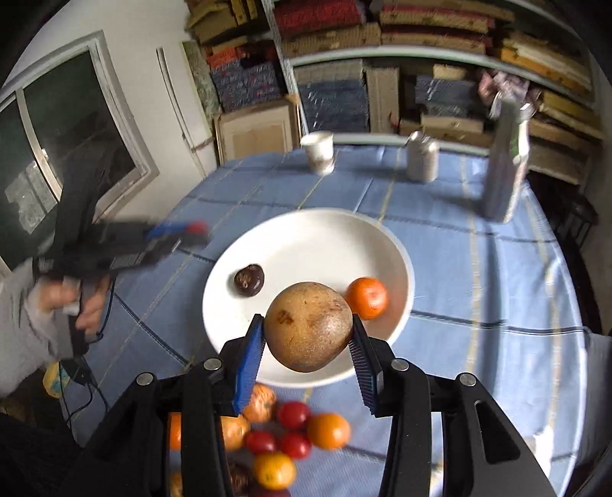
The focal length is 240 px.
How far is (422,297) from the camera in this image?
260 mm

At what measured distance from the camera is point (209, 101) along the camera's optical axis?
51.08 inches

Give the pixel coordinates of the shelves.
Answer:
(383, 57)

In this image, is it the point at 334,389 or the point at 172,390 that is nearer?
the point at 172,390

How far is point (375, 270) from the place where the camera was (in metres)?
0.29

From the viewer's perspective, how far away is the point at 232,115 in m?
1.30

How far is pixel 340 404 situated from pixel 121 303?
0.45m

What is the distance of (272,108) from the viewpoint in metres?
1.18

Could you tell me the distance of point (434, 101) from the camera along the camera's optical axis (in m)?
0.87

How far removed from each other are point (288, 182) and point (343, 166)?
13.7 centimetres

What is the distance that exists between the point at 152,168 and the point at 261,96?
2.772 feet

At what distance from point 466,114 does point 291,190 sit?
1.09 metres

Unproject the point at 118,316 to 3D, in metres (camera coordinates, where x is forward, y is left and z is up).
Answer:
(0.344, 0.375, -0.111)

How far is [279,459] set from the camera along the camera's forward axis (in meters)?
0.14

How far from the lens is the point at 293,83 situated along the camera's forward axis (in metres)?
1.09

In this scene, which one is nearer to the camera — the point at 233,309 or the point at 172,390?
the point at 172,390

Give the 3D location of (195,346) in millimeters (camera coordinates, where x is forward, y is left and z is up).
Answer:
(279, 153, -116)
